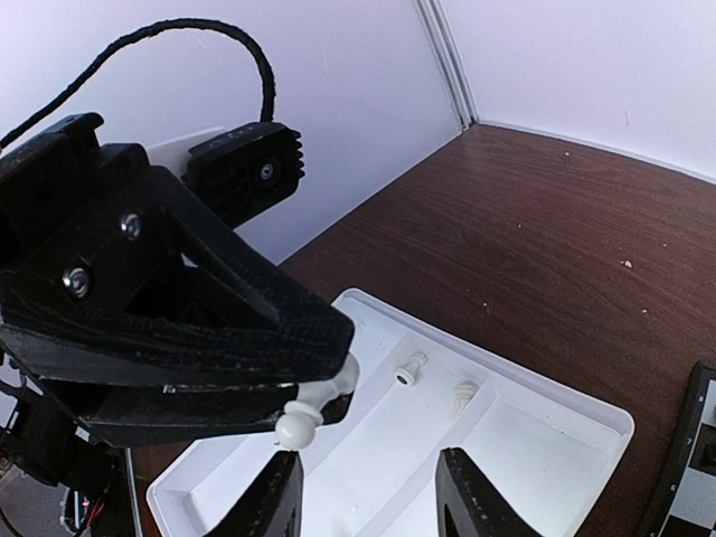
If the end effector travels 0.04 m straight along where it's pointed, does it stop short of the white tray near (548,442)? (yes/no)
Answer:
yes
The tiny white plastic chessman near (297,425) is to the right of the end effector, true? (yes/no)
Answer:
no
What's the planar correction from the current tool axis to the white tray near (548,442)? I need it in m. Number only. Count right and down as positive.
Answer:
(0.123, 0.109)
